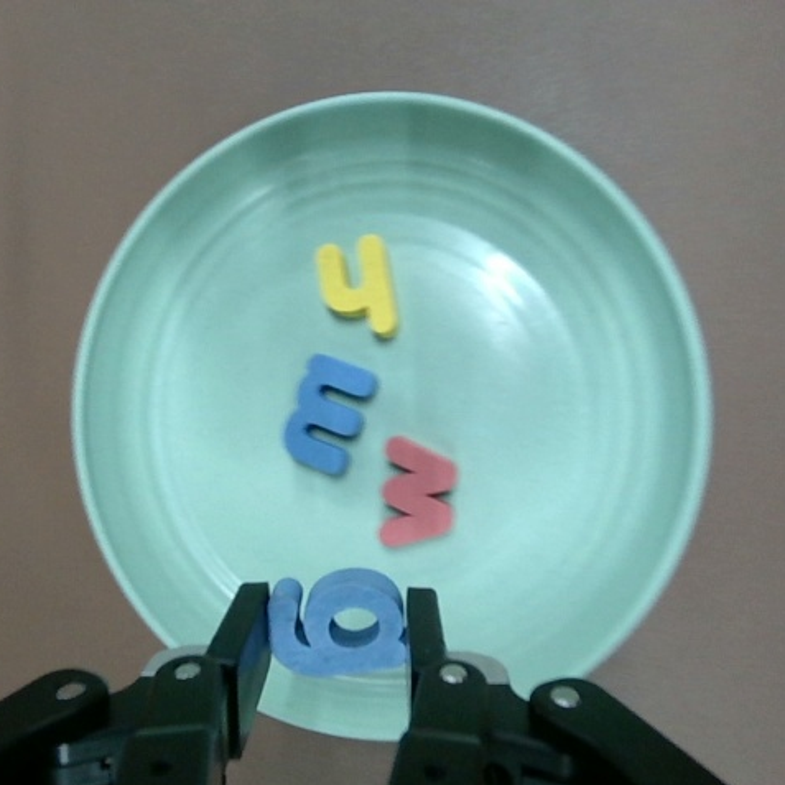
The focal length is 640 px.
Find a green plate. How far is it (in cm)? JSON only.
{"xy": [545, 366], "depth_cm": 20.6}
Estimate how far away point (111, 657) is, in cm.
24.1
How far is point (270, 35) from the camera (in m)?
0.235
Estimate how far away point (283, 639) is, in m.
0.150
